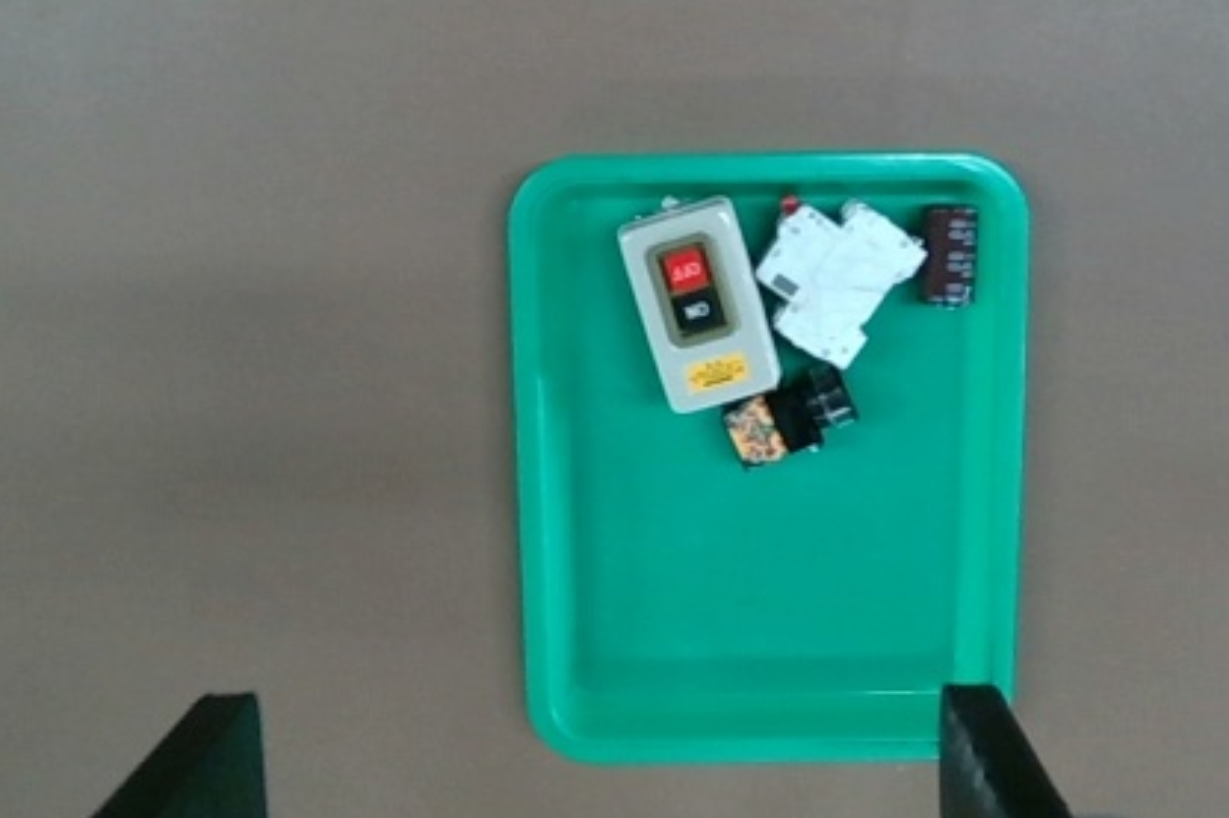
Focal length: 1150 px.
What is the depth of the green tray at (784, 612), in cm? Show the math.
Actual size ≈ 33.0 cm
Opposite edges: (768, 155), (768, 760)
Size in pixels = 760 - 155 = 605 px
Depth = focal length * actual size / size in pixels = 1150 * 33.0 / 605 = 62.7 cm
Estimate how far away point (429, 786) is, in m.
0.661
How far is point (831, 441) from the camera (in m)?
0.623
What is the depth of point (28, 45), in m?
0.593
